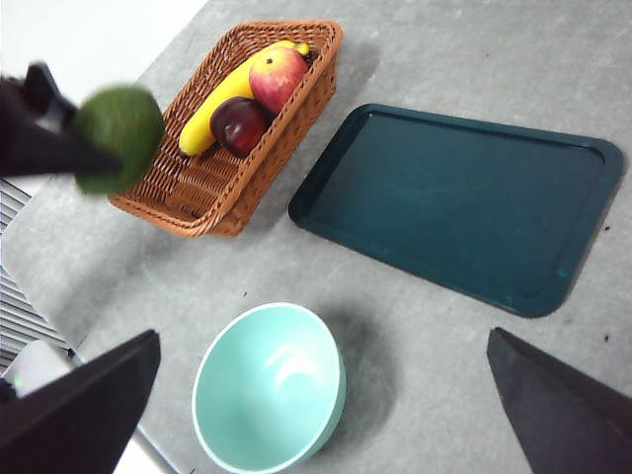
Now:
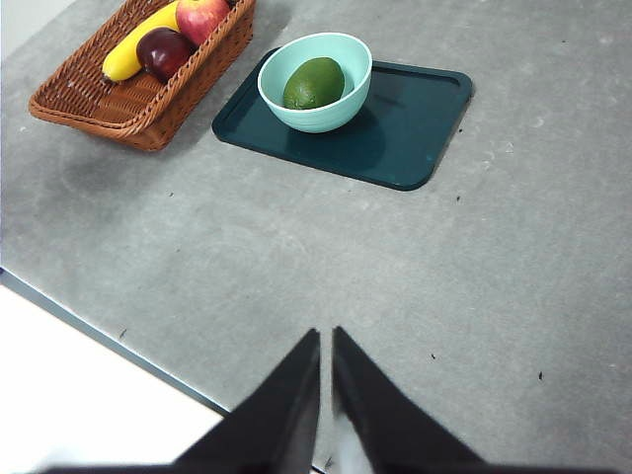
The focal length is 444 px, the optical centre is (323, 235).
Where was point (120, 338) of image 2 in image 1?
out of view
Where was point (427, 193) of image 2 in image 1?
[559, 324]
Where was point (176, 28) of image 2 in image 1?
[250, 95]
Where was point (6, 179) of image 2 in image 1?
[94, 261]
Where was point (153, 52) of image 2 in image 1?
[226, 128]
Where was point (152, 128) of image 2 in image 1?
[224, 221]
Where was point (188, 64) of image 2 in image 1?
[260, 145]
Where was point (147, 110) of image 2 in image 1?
[216, 205]
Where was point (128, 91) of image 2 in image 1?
[206, 163]
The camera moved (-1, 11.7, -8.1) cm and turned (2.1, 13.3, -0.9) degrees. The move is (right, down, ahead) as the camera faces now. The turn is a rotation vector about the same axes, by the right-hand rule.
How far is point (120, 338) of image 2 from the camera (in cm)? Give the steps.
Match in image 1: out of view, so can't triangulate
Depth ≈ 40.3 cm
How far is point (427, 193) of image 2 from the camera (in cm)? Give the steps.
Match in image 1: (559, 324)
Lens distortion: small
Corrected for the turn = (559, 324) rotated by (-2.1, -13.3, 0.9) degrees = (439, 335)
Disparity in y = 335 - 193 = 142 px
Pixels from centre = 335 - 235 = 100 px
Depth = (focal length * move down - pixels from centre * move ahead) / disparity = (444 * 11.7 - 100 * (-8.1)) / 142 = (5194.8 - (-810)) / 142 = 6004.8 / 142 = 42.3 cm
